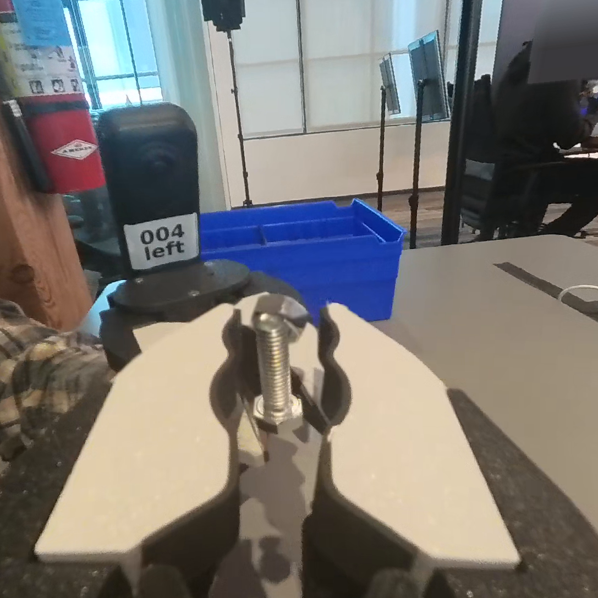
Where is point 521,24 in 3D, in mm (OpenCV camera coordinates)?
(1666, -2031, 3647)

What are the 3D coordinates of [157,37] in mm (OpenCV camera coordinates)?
(-1282, -2309, 4191)

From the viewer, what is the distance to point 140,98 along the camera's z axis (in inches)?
174.28

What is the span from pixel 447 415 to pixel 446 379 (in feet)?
1.074

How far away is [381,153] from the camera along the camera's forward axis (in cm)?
297.3

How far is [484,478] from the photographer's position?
0.073 m

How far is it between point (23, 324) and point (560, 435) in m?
0.436

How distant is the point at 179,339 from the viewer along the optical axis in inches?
4.18

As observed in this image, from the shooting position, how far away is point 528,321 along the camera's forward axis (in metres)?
0.489

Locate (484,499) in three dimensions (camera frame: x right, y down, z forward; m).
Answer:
(0.030, 0.032, 0.069)

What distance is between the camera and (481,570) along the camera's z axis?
0.193 feet

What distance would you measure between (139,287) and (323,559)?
177mm

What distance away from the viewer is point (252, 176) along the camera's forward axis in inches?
192.08

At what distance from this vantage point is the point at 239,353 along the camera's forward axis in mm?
125

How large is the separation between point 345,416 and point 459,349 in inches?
15.33

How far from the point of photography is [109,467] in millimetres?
71
